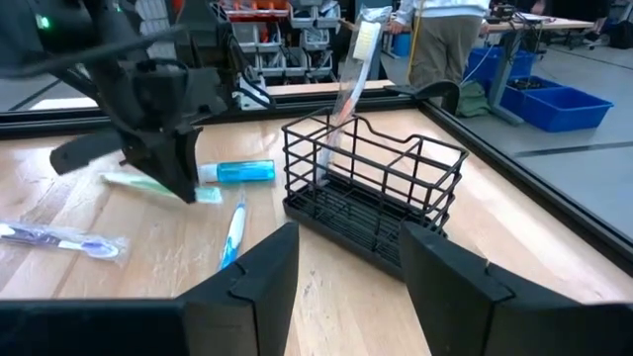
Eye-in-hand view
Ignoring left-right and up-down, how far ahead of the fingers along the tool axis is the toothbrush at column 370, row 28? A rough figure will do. 17 centimeters or so.
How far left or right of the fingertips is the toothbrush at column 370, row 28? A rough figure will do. For the toothbrush at column 370, row 28: 3 centimeters right.
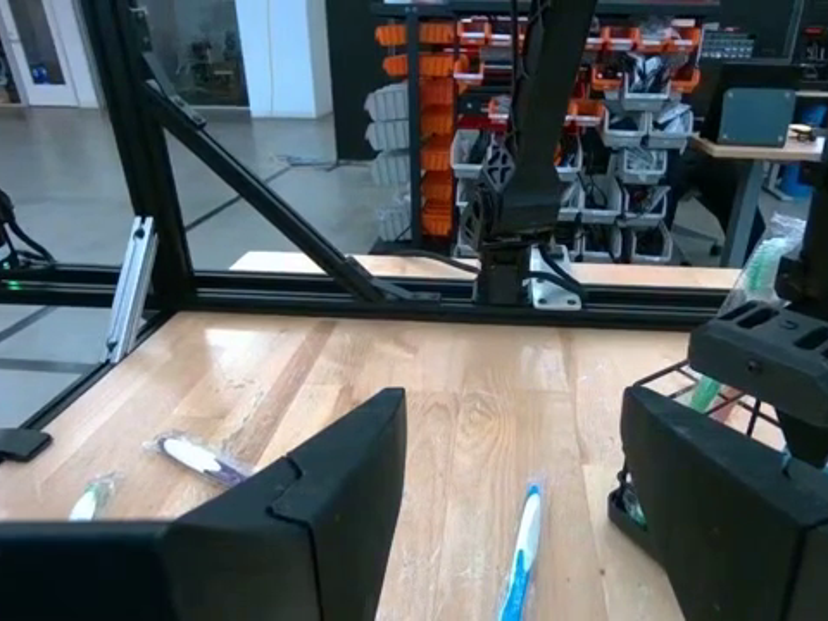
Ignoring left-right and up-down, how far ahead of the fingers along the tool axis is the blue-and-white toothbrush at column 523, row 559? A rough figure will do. 15 centimeters or so.
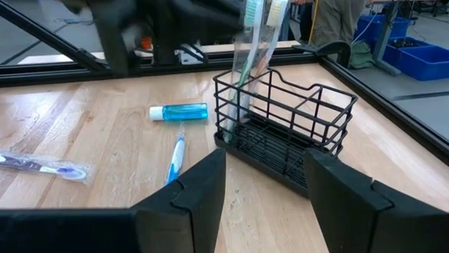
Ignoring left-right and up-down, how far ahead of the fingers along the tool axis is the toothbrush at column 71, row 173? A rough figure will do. 16 centimeters or so.
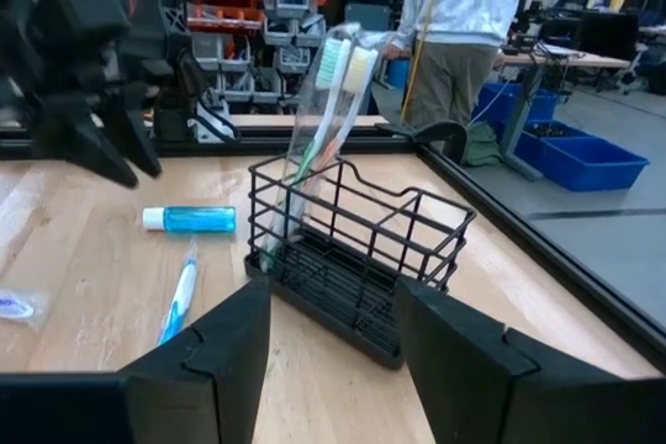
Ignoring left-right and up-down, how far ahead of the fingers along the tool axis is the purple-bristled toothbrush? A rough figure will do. 16 centimeters or so.
